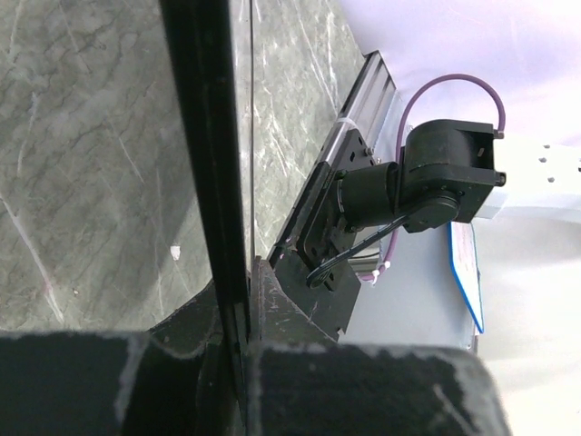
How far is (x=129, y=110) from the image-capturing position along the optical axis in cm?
24.3

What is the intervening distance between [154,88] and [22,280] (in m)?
0.148

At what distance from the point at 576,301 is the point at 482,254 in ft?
0.775

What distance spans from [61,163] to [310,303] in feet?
0.780

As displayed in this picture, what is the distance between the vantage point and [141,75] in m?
0.253

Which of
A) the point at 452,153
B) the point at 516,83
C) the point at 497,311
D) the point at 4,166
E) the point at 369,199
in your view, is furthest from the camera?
the point at 497,311

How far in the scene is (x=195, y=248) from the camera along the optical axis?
0.270 metres

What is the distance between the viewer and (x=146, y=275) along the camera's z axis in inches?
9.30

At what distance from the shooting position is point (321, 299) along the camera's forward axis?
0.378 metres

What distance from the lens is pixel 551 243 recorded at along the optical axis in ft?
3.105

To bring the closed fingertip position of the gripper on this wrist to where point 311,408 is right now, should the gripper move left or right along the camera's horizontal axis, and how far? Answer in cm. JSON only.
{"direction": "right", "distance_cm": 1.7}

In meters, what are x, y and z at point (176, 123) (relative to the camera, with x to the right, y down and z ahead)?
(-0.081, -0.067, 0.272)

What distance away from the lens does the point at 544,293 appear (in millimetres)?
1013

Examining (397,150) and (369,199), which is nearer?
(369,199)

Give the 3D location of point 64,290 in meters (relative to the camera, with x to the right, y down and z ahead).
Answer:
(-0.118, 0.038, 0.196)

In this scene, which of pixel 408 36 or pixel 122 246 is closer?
pixel 122 246

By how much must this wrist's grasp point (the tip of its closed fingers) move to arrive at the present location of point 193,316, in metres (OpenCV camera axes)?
(-0.006, 0.004, -0.062)

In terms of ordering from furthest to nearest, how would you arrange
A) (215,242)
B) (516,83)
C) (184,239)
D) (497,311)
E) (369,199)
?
(497,311)
(516,83)
(369,199)
(184,239)
(215,242)

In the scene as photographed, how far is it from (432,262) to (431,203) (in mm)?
361

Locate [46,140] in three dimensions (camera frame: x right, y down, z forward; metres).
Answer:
(-0.130, -0.041, 0.200)

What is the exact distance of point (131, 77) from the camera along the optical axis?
24.7 cm

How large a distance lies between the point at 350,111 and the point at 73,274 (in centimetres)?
38.6

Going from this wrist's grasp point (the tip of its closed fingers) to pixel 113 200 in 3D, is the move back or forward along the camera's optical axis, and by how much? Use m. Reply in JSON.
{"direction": "forward", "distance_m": 0.076}

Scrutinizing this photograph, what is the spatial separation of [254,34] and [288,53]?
5.3 cm

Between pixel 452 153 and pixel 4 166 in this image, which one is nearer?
pixel 4 166

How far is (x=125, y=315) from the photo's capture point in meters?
0.222

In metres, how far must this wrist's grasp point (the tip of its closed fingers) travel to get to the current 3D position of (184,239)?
0.128
